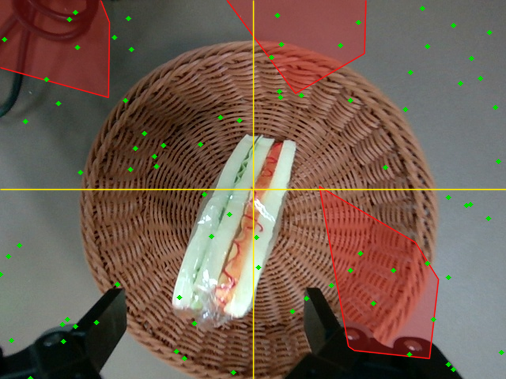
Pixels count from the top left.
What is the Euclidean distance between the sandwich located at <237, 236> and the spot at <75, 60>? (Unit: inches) 9.9 in
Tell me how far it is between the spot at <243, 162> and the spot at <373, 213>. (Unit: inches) 5.0 in
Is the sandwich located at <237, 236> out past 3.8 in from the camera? Yes
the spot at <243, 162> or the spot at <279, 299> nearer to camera The spot at <243, 162>
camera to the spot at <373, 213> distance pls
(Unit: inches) 10.8 in
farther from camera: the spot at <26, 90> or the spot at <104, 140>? The spot at <26, 90>
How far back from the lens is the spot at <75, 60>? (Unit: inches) 12.0 in
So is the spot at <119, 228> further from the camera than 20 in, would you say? No
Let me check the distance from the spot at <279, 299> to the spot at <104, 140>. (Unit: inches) 8.4 in
